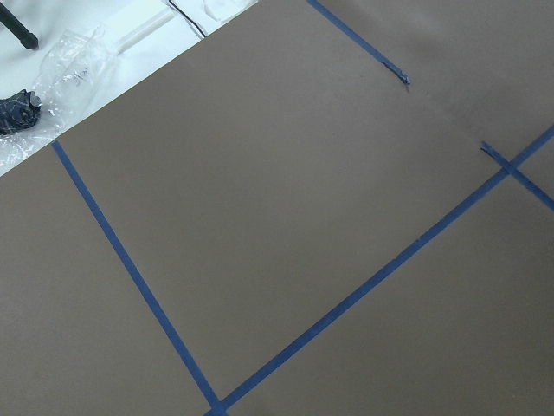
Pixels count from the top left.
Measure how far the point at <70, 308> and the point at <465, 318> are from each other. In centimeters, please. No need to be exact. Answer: 42 cm
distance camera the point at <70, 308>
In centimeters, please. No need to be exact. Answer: 45 cm
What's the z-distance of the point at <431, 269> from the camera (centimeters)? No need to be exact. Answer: 42 cm
